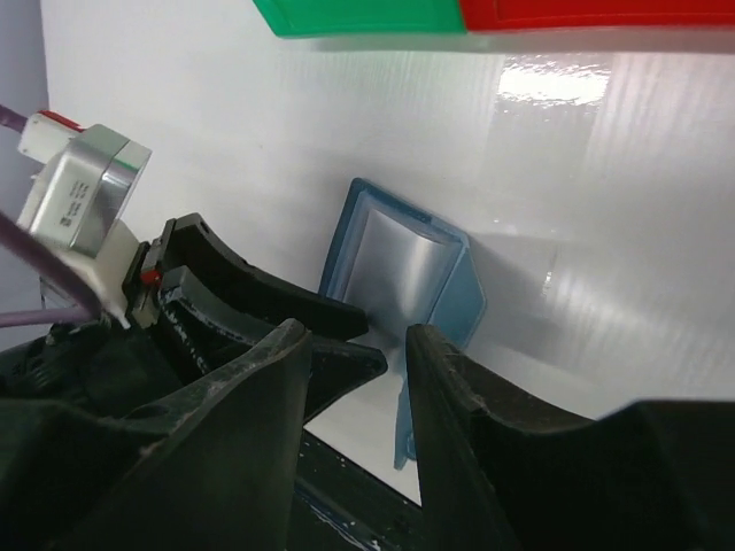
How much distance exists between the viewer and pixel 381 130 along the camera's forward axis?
0.852ft

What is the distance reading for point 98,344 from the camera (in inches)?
7.58

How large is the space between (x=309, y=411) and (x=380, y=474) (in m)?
0.126

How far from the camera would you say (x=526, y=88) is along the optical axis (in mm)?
212

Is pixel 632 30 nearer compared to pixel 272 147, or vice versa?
pixel 632 30

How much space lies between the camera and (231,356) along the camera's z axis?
0.625ft

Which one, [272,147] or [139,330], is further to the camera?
[272,147]

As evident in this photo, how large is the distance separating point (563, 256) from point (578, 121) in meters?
0.064

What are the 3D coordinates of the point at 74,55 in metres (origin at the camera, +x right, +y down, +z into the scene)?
(-0.297, -0.228, 0.438)

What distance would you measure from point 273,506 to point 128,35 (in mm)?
432

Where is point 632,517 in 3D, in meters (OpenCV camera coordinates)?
(0.019, 0.017, 0.031)

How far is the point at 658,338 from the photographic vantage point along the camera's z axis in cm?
20.5

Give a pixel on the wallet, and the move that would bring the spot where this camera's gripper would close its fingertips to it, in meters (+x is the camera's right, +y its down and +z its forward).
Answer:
(396, 263), offset (0.020, -0.029, 0.123)

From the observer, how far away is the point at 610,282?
211 mm

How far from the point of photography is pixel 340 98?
27.0 cm

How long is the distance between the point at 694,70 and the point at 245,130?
0.264 m

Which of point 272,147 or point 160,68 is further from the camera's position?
point 160,68

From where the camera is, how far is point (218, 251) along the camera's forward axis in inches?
9.06
